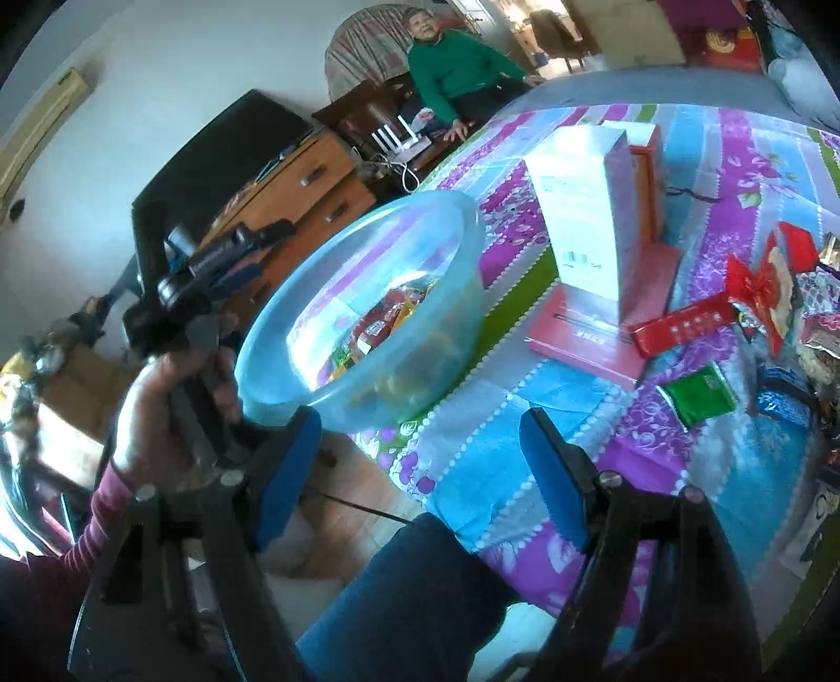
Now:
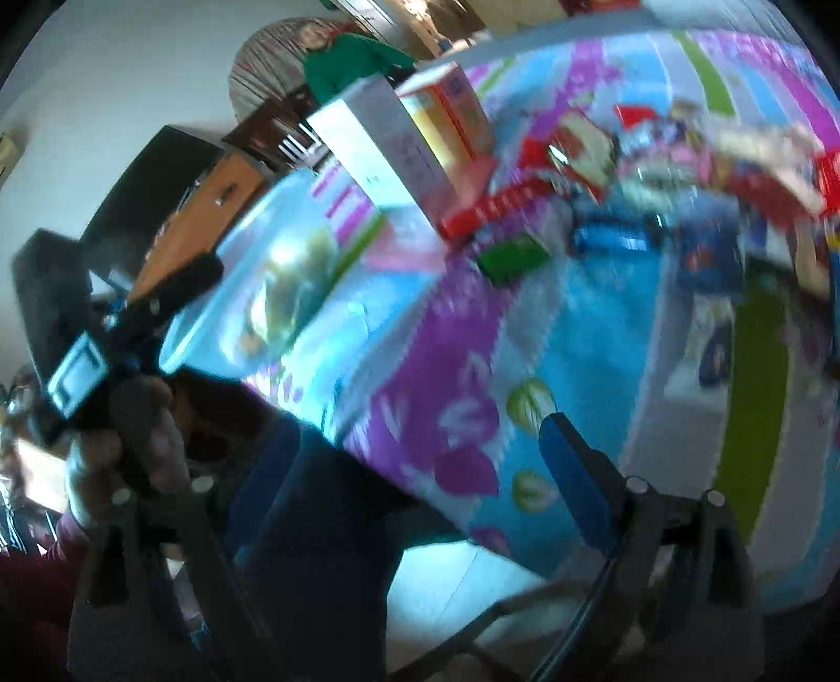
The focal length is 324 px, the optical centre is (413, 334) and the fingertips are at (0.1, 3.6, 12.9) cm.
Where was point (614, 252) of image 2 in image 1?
[781, 420]
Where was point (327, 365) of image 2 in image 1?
[477, 466]
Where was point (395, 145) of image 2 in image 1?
[625, 229]
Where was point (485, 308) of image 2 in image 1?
[671, 450]
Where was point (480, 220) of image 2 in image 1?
[672, 339]
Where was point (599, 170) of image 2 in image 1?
[784, 320]
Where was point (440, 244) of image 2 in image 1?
[625, 353]
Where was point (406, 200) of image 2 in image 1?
[608, 292]
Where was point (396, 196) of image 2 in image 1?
[597, 284]
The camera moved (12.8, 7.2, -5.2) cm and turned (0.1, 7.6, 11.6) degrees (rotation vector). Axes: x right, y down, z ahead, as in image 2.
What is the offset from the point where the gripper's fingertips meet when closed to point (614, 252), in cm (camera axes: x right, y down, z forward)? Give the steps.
Match in image 1: (781, 420)
Lens distortion: too large to triangulate
Depth ≈ 20.7 cm
Right of the camera ≈ 15.4 cm
Down from the camera ≈ -6.2 cm
From the fingertips = (right, down, depth) - fingertips = (15.4, -6.2, 20.7) - (0.1, 3.6, 12.9) = (15.3, -9.8, 7.8) cm
Between the fingers? no
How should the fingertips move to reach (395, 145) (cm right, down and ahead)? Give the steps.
Match in image 1: (625, 229)
Lens distortion: too large to triangulate
Depth ≈ 26.4 cm
Right of the camera ≈ -1.6 cm
Down from the camera ≈ -17.6 cm
From the fingertips = (right, down, depth) - fingertips = (-1.6, -17.6, 26.4) - (0.1, 3.6, 12.9) = (-1.7, -21.2, 13.5) cm
Between the fingers? no
